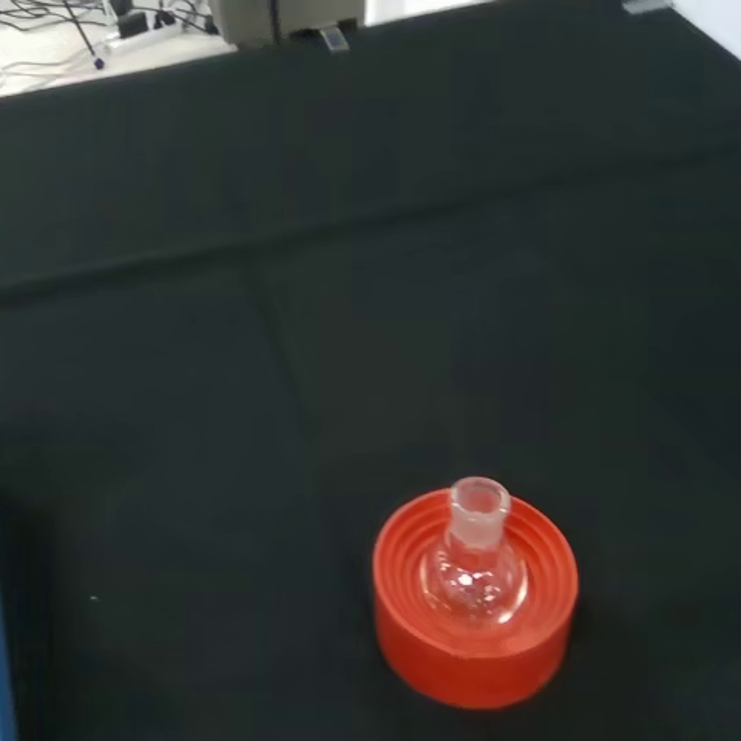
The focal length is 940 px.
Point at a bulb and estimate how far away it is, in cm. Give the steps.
Pixel: (471, 571)
Opposite edges: (440, 535), (525, 571)
Span in pixels = sqrt((525 - 440)**2 + (571 - 535)**2) = 92 px
Real span ~ 4.4 cm
Distance from the camera = focal length * real span / span in pixels = 940 * 4.4 / 92 = 45.0 cm
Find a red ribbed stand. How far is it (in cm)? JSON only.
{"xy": [460, 664], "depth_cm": 42.4}
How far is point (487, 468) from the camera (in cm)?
55.7
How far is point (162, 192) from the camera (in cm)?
80.7
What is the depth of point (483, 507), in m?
0.427
